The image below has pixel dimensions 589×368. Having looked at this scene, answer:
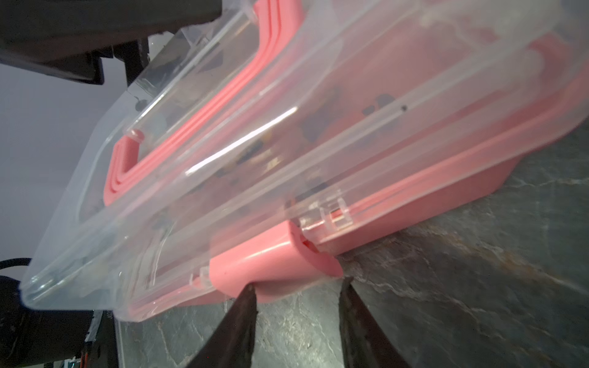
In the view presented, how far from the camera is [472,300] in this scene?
4.26 inches

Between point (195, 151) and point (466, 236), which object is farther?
point (466, 236)

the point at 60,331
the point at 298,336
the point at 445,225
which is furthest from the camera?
the point at 60,331

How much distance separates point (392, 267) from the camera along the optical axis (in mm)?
133

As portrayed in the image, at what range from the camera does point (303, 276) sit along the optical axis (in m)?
0.09

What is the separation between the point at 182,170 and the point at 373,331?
82mm

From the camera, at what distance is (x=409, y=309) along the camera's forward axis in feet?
0.40

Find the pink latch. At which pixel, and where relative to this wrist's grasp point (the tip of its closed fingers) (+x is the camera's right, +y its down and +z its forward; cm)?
(270, 265), offset (-1.0, -1.8, -1.0)

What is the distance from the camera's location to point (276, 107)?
6.1 cm

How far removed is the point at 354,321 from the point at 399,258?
7.7cm

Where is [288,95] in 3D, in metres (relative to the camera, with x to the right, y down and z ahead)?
(-0.002, -0.023, 0.060)

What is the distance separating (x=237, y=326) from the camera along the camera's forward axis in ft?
0.23

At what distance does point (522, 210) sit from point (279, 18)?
0.15 m

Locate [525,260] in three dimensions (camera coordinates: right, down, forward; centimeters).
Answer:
(11.6, 3.8, 10.3)

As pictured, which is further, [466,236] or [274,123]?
[466,236]

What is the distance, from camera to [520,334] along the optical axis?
96 millimetres

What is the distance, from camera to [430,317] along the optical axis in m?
0.11

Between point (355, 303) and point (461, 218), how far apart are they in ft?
0.30
